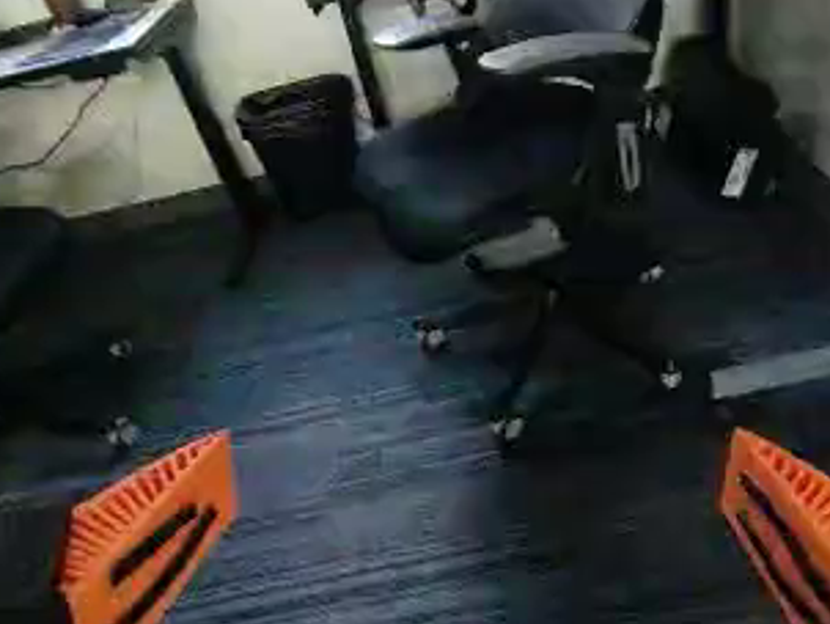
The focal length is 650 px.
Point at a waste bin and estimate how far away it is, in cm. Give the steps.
Location: (295, 122)
Edge pixels: (290, 83), (322, 211)
Span in the image = sqrt((322 - 290)**2 + (211 - 83)**2) = 132 px
Physical span ~ 43.4 cm
Depth = focal length * physical span / span in the image = 650 * 43.4 / 132 = 213.7 cm
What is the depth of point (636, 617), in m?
1.042
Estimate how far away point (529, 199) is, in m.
1.116
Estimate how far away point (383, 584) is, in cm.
117.4
